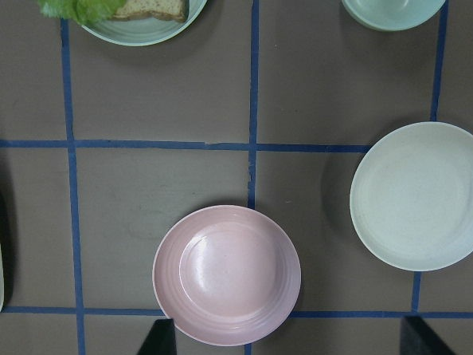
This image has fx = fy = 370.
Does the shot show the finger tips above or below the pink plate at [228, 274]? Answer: Below
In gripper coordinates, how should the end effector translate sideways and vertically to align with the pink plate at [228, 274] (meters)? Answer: 0.056m to the left / 0.099m down
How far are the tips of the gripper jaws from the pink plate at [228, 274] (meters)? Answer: Around 0.373m
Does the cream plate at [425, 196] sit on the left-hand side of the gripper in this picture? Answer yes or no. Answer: No
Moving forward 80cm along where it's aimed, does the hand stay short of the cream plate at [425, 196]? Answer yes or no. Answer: No
